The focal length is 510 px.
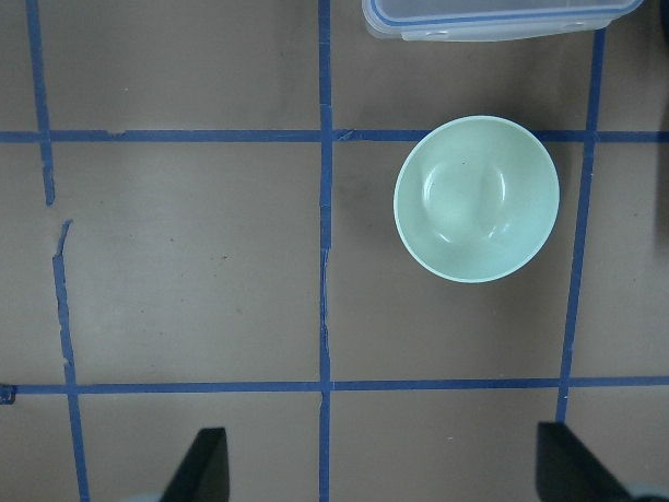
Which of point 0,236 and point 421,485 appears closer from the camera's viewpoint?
point 0,236

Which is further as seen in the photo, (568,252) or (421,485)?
(421,485)

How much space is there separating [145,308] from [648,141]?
491 mm

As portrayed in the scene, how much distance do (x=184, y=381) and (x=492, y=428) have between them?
1.026 ft

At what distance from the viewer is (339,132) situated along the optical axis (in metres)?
0.454

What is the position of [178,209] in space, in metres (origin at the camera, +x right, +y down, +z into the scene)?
(-0.142, -0.038, 0.464)

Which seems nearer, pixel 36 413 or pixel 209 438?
pixel 209 438

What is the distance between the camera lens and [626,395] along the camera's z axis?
0.510 m

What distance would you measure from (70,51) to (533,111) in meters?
0.406

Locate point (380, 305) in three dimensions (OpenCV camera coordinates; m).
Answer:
(0.045, 0.052, 0.487)

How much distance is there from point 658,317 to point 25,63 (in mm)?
627

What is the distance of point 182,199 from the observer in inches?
18.21

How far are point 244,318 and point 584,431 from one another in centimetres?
36.5

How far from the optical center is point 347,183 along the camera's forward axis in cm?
46.3

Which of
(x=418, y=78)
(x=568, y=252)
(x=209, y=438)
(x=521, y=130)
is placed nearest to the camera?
(x=209, y=438)

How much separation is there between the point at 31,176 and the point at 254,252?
20.8cm

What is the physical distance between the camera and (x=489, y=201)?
46.0 centimetres

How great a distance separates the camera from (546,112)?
453 mm

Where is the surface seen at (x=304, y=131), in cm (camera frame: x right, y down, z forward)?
(-2.7, -10.6, 45.3)

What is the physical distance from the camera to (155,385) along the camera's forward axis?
499 millimetres

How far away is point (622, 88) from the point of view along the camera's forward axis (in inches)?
17.70

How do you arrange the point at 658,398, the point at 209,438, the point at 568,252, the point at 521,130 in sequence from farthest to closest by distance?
the point at 658,398, the point at 568,252, the point at 521,130, the point at 209,438

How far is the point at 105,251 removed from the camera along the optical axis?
47.1 cm
